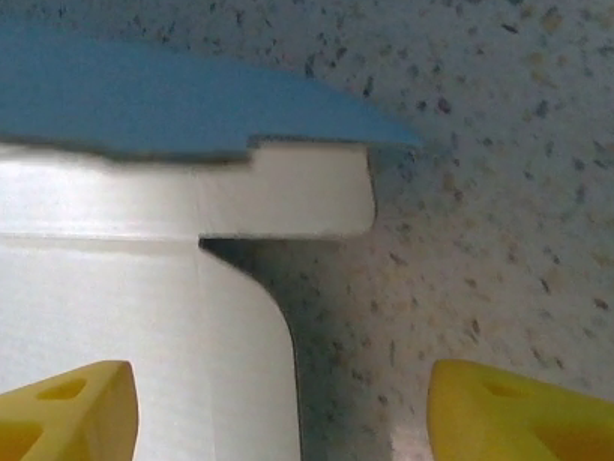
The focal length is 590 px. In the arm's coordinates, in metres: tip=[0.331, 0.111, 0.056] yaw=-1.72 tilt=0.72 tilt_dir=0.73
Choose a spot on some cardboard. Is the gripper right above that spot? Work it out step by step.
Cardboard: pixel (45, 263)
Spot straight below the gripper: (399, 321)
Error right in the image ≈ -0.129 m
Error up in the image ≈ 0.001 m
Image right, in the arm's axes = (cos(yaw), sin(yaw)) = (cos(-1.72), sin(-1.72)) = (-0.149, -0.989)
Image up, in the arm's axes = (-sin(yaw), cos(yaw)) = (0.989, -0.149)
Move = error right × image right + error up × image up = -0.129 × (-0.149, -0.989) + 0.001 × (0.989, -0.149) = (0.020, 0.127) m
New position = tip + move = (0.331, 0.111) + (0.020, 0.127) = (0.351, 0.238) m
Length of the move = √(0.020² + 0.127²) = 0.129 m
Lined up (within 0.02 m)? 0.129 ≥ 0.02, so no
